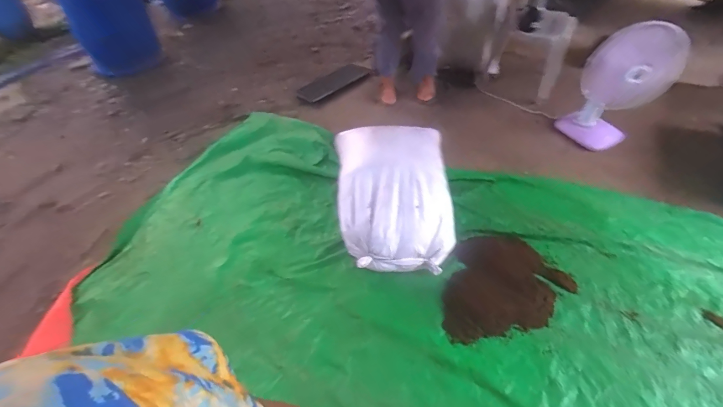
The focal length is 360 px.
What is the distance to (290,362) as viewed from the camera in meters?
1.293

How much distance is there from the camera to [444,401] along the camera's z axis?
4.203 ft

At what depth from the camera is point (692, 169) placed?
2030 mm

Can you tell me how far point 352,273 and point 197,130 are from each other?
1560 millimetres

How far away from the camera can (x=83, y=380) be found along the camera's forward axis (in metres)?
0.177

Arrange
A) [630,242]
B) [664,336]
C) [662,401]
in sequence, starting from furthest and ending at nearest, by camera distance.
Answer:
1. [630,242]
2. [664,336]
3. [662,401]

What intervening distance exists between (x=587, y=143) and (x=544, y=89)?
41.1 cm

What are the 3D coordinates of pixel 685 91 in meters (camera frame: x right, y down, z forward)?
(1.797, -0.619, 1.979)

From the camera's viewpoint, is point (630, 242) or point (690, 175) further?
point (690, 175)

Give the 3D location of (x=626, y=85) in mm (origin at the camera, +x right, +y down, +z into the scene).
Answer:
(1281, -573, 1727)

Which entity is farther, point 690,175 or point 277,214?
point 690,175

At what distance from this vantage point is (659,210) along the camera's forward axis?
5.789 ft

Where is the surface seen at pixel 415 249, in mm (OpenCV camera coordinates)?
(237, 201, 1563)

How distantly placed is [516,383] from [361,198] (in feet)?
3.056

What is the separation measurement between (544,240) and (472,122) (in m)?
1.013

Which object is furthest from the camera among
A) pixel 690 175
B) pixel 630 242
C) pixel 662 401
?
pixel 690 175

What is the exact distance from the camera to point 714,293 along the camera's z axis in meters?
1.481

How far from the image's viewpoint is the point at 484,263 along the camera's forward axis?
1.542 m

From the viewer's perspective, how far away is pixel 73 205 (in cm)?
184.4

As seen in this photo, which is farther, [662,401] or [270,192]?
[270,192]

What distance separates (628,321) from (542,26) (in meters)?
1.522

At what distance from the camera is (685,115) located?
2001mm

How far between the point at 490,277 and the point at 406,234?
15.34 inches
